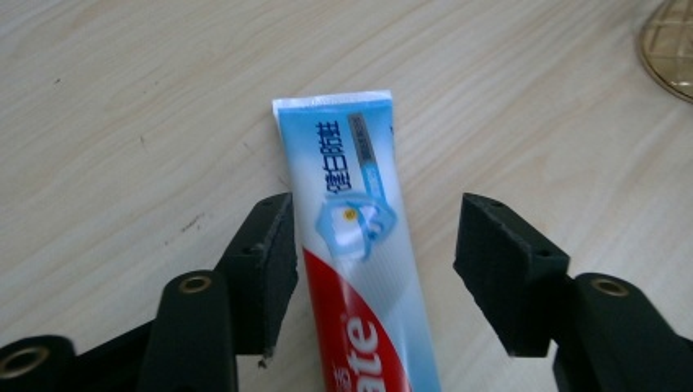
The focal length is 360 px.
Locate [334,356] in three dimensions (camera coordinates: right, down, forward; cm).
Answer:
(-0.4, 5.7, 12.5)

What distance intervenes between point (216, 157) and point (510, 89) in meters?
0.158

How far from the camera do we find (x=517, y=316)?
7.3cm

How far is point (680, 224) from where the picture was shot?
16.8cm

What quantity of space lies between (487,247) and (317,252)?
6.7 centimetres

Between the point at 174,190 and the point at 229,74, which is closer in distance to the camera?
the point at 174,190

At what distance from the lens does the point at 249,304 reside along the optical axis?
70mm

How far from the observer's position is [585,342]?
0.191 feet

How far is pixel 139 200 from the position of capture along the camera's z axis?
0.539 feet

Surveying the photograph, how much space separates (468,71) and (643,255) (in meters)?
0.123

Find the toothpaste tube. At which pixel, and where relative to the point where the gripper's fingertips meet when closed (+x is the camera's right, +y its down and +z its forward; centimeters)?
(360, 262), offset (-0.5, 1.7, 1.8)

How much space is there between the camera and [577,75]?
0.195 metres

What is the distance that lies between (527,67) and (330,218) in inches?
5.74

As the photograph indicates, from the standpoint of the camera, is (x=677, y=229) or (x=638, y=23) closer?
(x=677, y=229)

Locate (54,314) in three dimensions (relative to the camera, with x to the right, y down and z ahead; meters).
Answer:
(-0.122, 0.049, 0.147)

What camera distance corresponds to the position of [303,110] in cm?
15.8

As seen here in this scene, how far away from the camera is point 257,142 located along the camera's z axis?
0.577 feet

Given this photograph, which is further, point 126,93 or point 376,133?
point 126,93
